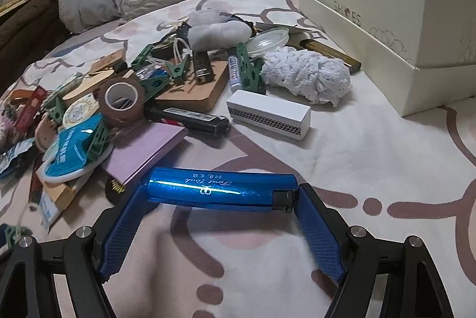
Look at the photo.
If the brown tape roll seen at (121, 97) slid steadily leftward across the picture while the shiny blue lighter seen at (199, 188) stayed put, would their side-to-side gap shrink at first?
no

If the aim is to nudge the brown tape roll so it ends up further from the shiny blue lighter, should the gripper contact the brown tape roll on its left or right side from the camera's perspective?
right

